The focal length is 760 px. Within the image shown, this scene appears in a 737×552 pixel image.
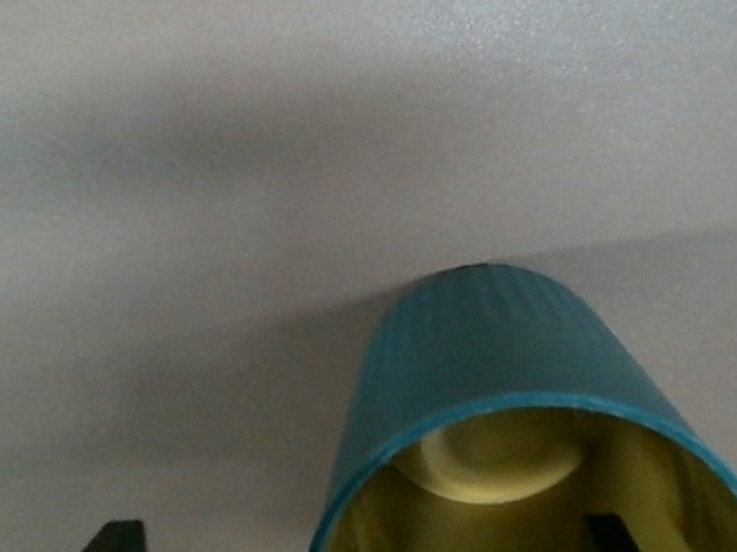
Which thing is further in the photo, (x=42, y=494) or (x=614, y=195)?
(x=42, y=494)

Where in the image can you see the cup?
[511,466]

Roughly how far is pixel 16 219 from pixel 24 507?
0.09 m

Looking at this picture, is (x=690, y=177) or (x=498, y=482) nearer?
(x=690, y=177)

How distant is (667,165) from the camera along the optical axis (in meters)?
0.20

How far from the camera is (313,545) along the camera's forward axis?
13.4 centimetres

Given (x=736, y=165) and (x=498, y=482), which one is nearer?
(x=736, y=165)

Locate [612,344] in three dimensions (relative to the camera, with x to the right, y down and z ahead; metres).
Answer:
(0.056, 0.016, 0.170)

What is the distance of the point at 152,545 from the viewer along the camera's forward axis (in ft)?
0.78

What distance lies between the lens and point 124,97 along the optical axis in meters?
0.20

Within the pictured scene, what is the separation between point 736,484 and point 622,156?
0.10 meters

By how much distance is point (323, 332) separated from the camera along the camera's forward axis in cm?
21.7

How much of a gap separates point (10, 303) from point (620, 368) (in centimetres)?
16.5

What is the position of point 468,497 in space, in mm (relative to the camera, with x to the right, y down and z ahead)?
(30, 65, 222)

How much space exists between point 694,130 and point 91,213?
16.4 centimetres

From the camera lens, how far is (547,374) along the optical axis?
13.7 centimetres

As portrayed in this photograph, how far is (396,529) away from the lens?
0.20m

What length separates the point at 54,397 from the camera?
0.23 m
